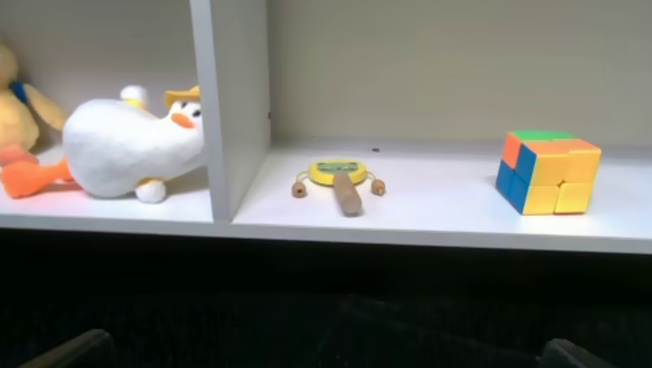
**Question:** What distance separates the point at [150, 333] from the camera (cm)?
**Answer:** 34.3 cm.

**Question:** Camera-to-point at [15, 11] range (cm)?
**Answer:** 43.7 cm.

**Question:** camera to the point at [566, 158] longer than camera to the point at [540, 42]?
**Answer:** Nope.

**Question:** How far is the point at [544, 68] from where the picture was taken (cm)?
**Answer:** 44.6 cm.

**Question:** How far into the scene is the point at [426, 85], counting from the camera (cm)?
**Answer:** 46.1 cm.

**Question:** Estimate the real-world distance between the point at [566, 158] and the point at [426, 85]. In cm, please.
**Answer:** 18.2 cm.

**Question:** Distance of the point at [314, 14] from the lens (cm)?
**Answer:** 43.8 cm.

